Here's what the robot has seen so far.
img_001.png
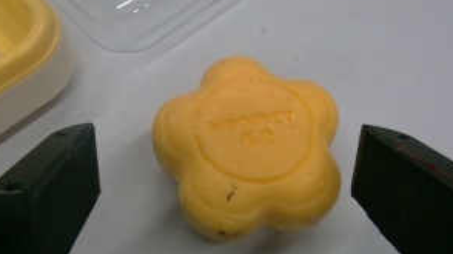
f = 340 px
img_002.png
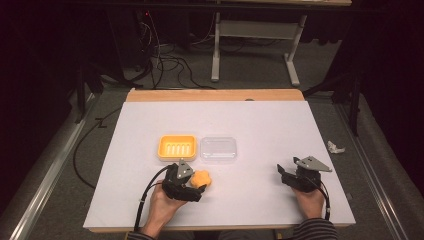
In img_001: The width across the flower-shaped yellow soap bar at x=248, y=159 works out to 60 millimeters.
